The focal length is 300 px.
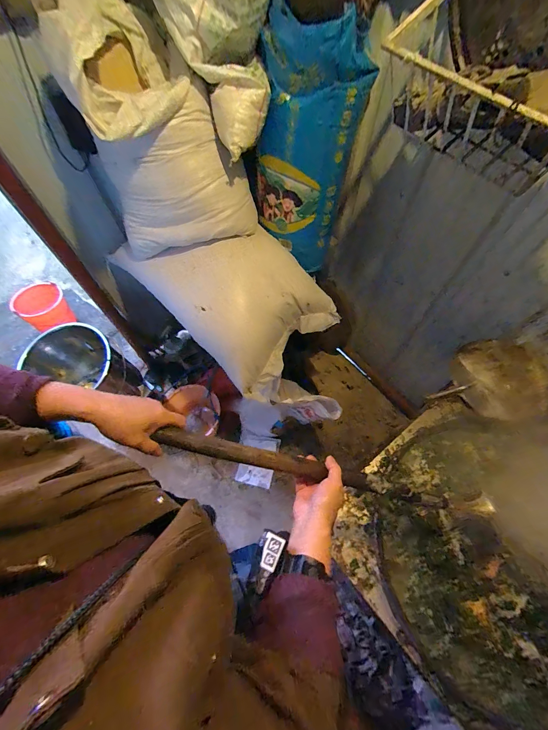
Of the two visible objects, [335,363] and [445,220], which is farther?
[335,363]

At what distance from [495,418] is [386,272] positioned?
62.5cm

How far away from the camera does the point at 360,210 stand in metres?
1.049

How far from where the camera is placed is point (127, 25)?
721mm

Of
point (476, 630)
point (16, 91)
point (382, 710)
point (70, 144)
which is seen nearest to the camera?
point (476, 630)

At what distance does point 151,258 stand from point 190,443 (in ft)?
2.327

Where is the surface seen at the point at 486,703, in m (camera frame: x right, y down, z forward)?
(0.378, 0.605, 0.526)

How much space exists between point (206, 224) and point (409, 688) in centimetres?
157.0

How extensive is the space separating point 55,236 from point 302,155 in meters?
0.831

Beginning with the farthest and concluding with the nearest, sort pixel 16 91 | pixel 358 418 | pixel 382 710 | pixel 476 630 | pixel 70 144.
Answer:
pixel 358 418 > pixel 382 710 > pixel 70 144 > pixel 16 91 > pixel 476 630

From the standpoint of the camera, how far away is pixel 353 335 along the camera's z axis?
4.740 ft

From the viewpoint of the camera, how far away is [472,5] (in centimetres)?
54.8

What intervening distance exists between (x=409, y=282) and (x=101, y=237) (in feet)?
3.532

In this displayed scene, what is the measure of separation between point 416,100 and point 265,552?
0.811 m

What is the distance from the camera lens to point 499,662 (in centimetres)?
53.7

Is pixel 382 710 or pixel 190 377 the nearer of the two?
pixel 382 710

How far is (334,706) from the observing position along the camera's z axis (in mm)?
277

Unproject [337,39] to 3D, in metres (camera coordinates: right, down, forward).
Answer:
(0.121, -0.619, 0.604)

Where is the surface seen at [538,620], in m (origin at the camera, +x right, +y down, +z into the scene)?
(0.478, 0.464, 0.541)

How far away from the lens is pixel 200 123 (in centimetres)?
74.1

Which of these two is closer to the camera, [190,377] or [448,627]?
[448,627]

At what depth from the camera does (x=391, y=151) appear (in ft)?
2.853

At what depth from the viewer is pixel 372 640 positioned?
3.362 feet
